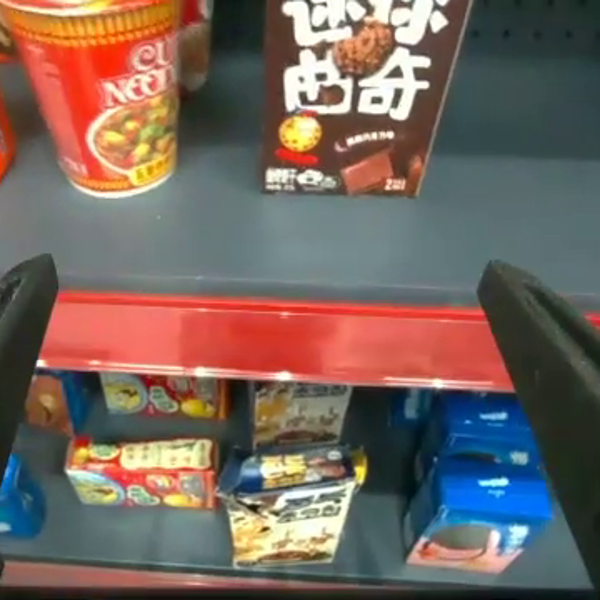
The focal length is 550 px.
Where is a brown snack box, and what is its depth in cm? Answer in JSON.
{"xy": [360, 52], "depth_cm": 25.1}
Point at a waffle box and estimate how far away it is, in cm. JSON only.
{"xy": [137, 474], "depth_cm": 56.3}
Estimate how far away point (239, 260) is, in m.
0.27
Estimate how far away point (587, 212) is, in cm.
30.5
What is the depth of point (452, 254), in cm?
27.9
